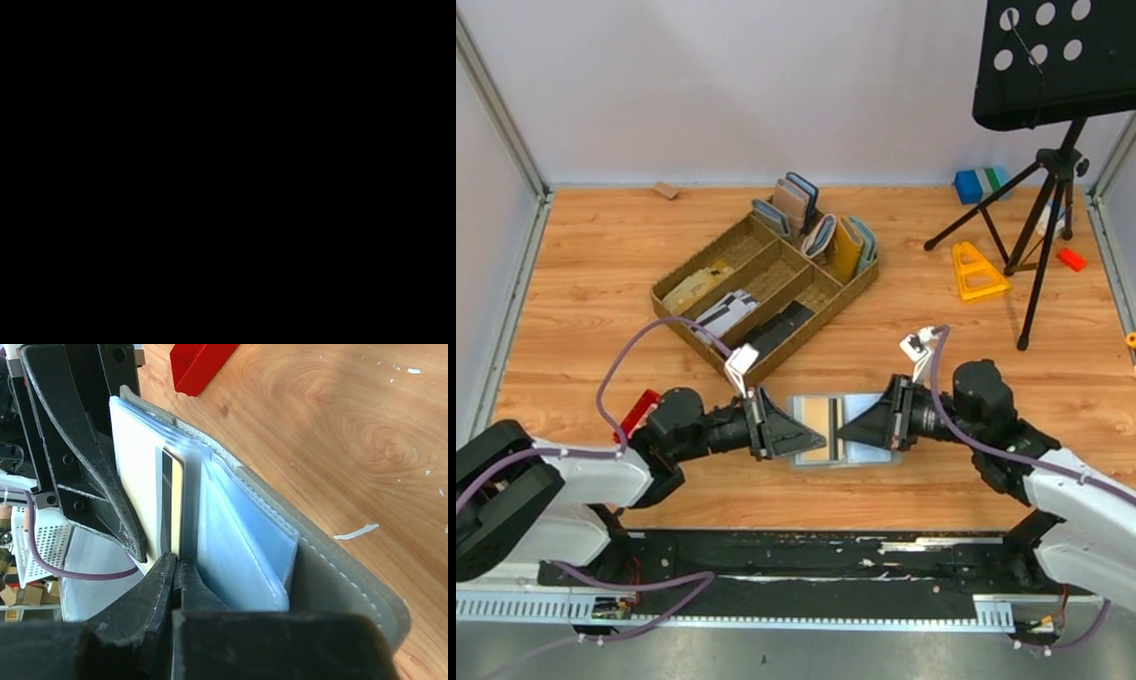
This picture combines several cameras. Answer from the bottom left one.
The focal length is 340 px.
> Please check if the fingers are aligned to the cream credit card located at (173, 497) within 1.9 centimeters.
No
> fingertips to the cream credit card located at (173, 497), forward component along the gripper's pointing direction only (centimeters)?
For the fingertips to be even with the cream credit card located at (173, 497), the arm must advance 0.5 centimeters.
